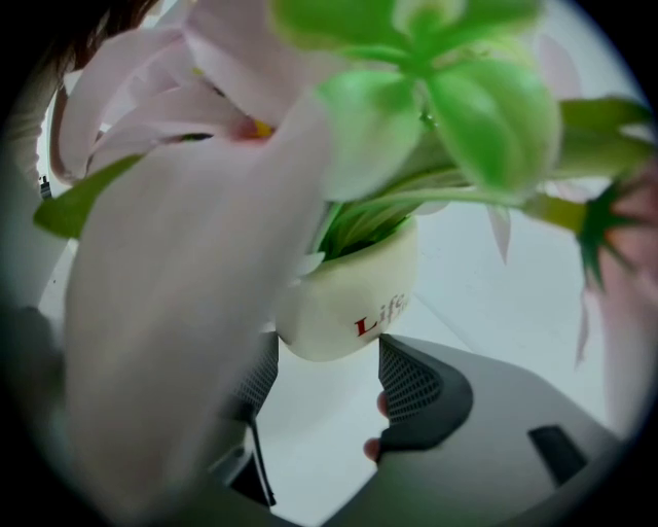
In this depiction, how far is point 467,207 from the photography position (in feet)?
0.989

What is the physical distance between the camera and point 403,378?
0.065 meters

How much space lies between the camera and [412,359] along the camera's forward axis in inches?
2.37

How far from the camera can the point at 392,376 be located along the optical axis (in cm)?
7.4
